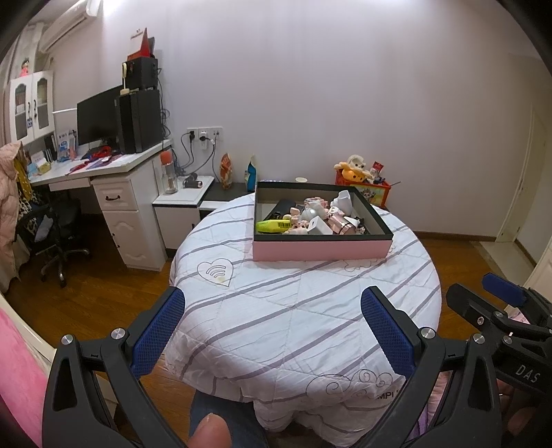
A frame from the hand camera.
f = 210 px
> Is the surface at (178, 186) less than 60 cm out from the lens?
no
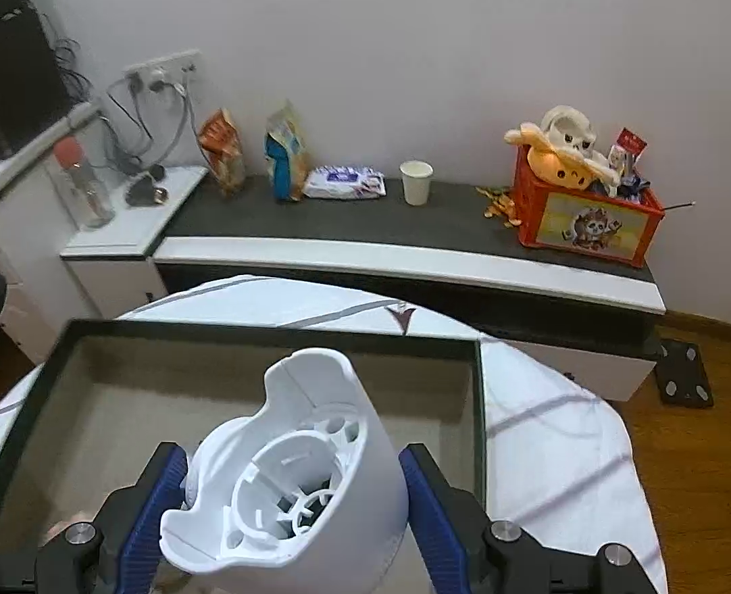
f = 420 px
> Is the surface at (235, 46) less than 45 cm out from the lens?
no
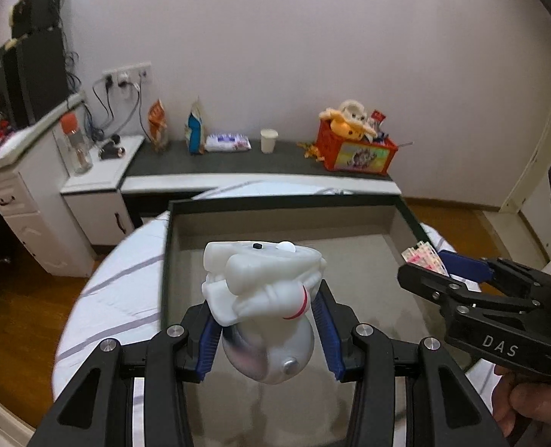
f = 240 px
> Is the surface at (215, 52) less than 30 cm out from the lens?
no
